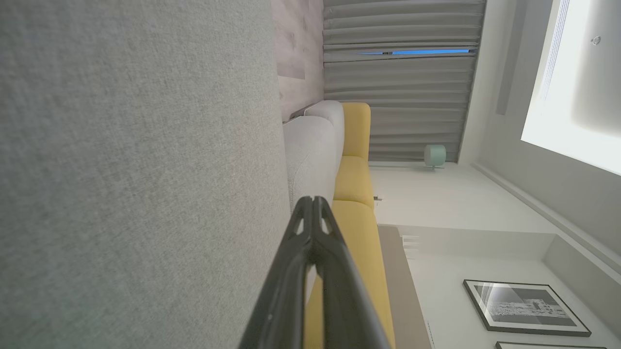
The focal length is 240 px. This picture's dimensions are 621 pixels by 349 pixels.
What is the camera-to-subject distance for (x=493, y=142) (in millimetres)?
2524

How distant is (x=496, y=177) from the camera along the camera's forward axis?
235.4cm

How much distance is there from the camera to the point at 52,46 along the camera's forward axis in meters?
0.084

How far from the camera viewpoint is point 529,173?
206.1 centimetres

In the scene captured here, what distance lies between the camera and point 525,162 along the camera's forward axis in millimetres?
2102
